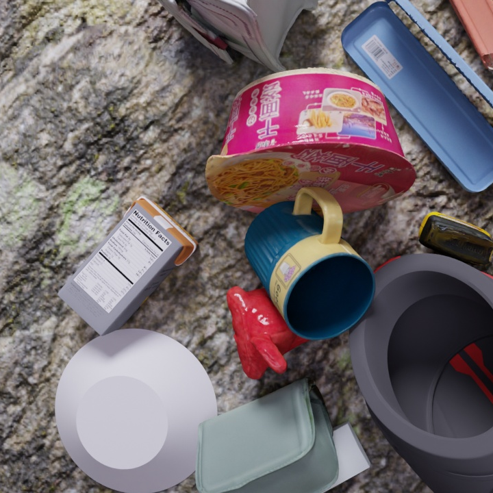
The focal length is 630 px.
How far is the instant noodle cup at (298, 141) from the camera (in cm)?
55.1
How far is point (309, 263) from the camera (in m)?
0.498
